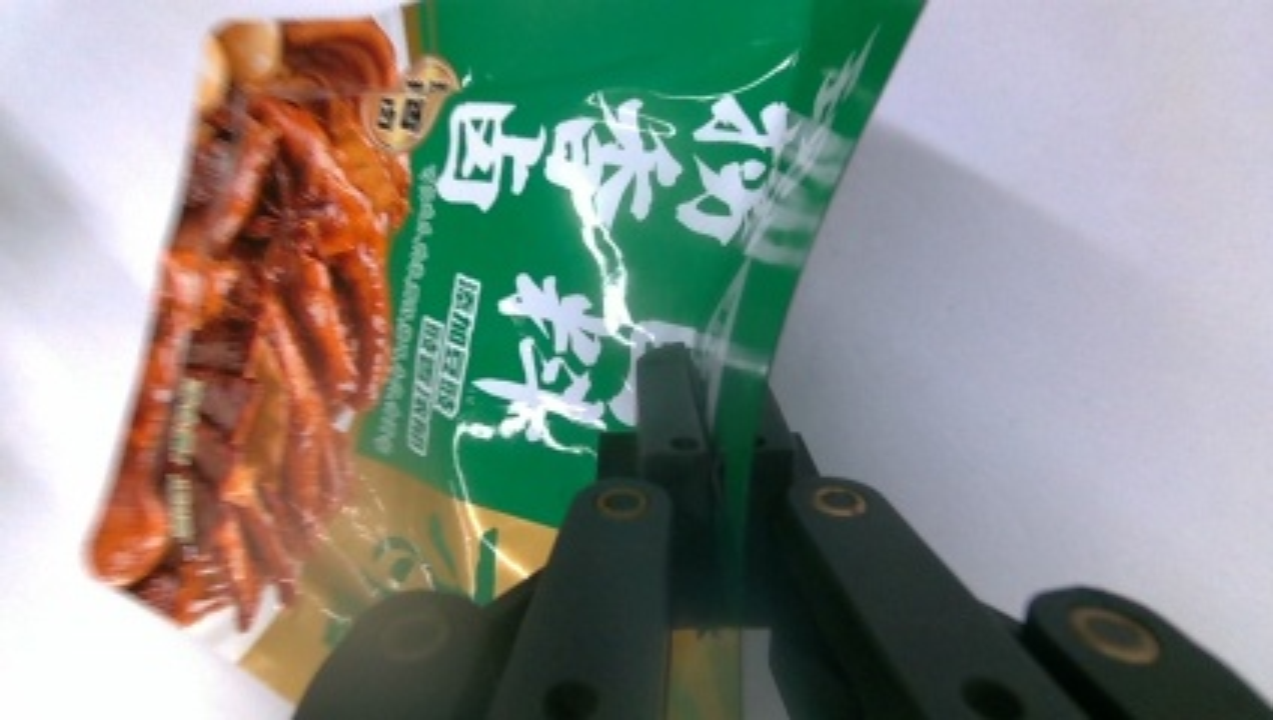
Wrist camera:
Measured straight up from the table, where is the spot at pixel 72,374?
Its height is 0.000 metres.
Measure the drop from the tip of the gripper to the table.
The drop is 0.021 metres.
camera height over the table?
It's 0.131 metres up.
